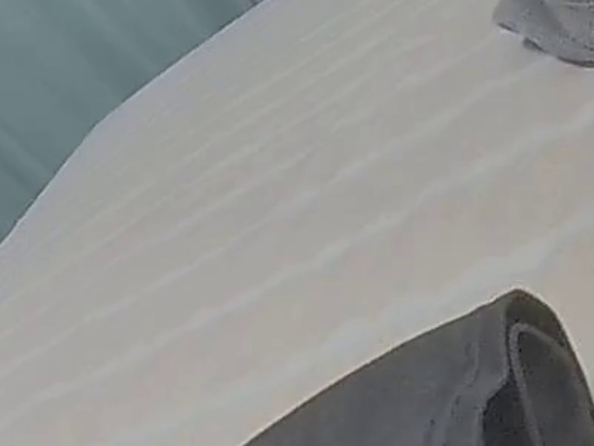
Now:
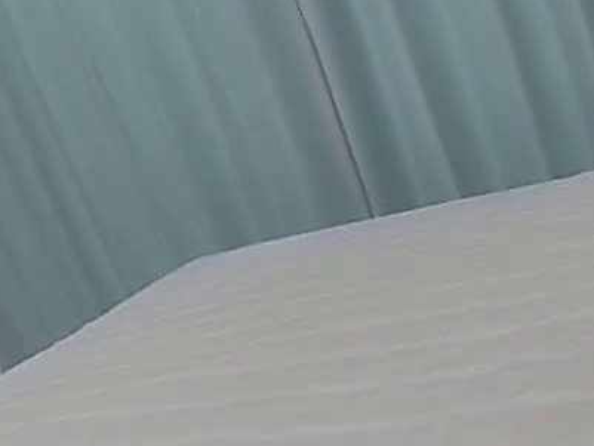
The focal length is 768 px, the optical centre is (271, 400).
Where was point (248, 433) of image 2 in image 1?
[155, 238]
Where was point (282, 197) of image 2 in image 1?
[169, 30]
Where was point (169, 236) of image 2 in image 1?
[78, 112]
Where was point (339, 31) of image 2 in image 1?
out of view
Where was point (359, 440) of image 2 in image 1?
[252, 196]
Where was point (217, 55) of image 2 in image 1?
out of view
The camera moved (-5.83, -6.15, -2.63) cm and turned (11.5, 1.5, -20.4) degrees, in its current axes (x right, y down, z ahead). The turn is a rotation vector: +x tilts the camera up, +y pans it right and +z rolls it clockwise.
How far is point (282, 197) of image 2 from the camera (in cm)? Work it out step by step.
Same point in image 1: (169, 30)
Lens distortion: too large to triangulate
Estimated depth ≈ 190.2 cm
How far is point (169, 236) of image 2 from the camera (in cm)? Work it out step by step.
Same point in image 1: (78, 112)
Lens distortion: too large to triangulate
Estimated depth ≈ 214.2 cm
